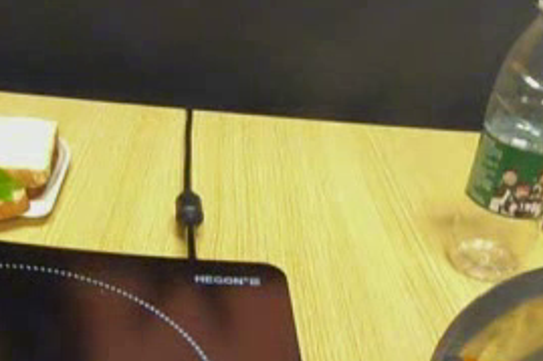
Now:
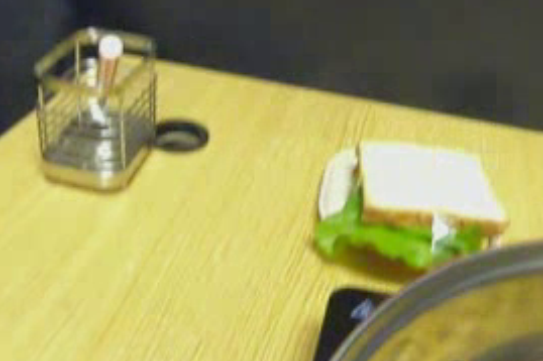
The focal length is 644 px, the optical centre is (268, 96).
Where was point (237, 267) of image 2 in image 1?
out of view
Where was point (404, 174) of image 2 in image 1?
out of view
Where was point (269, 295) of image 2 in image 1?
out of view
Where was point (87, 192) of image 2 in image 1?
out of view
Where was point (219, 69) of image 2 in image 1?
out of view
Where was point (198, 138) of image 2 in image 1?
out of view
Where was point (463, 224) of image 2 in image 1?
out of view
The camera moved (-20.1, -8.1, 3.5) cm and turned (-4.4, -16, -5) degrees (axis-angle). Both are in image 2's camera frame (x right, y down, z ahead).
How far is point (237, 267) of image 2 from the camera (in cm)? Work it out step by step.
In image 1: out of view, so can't triangulate
Depth ≈ 41.9 cm
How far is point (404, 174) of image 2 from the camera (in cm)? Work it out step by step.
In image 1: out of view, so can't triangulate
Depth ≈ 48.1 cm
